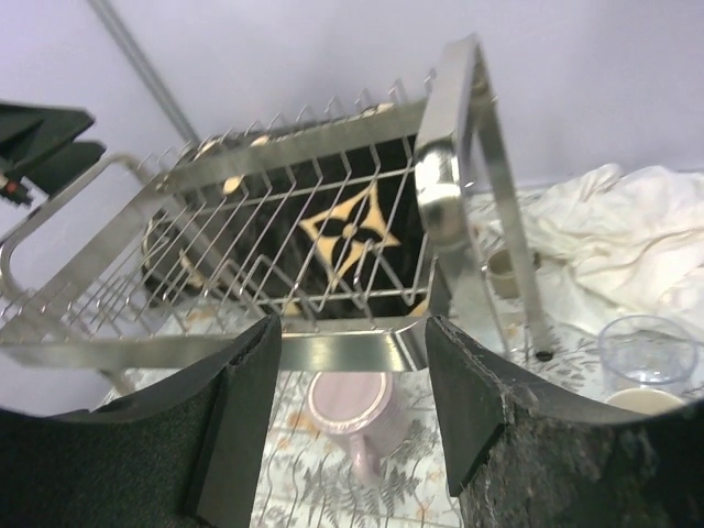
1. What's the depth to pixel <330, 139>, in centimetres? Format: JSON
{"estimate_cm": 40.0}
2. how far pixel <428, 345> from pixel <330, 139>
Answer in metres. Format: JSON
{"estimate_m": 0.297}
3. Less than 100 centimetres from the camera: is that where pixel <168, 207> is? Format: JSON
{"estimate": true}
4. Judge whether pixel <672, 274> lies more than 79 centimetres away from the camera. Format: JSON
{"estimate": false}
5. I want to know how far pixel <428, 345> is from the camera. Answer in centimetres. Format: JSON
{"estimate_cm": 14.6}
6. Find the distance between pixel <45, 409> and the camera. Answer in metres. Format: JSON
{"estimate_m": 0.805}
